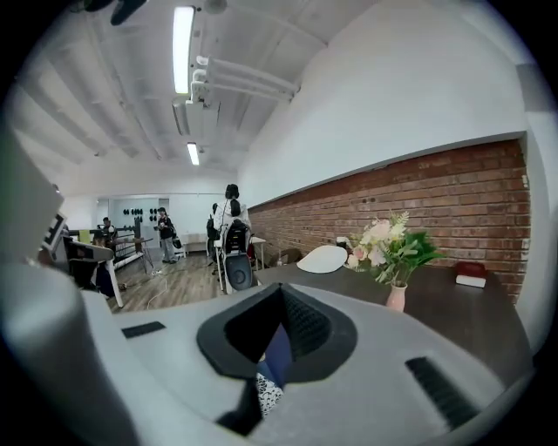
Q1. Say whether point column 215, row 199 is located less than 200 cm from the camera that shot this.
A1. nope

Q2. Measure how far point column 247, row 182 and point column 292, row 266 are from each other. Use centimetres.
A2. about 299 cm

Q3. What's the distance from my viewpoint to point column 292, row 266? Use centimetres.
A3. about 88 cm

